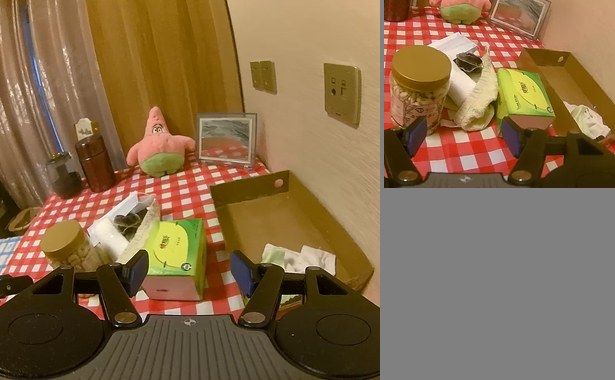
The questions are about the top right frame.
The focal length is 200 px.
What's the distance from my viewpoint to the green soft tissue pack at pixel [525, 95], in cm? Tell me briefly.
That's 37.0 centimeters.

Along the viewing direction, how far away is the white paper roll at pixel [462, 85], in cm? Tell me briefly.
Close to 38.4 centimeters.

nearer the camera? pixel [579, 112] or the brown cardboard box at pixel [543, 59]
Tell me briefly.
Pixel [579, 112].

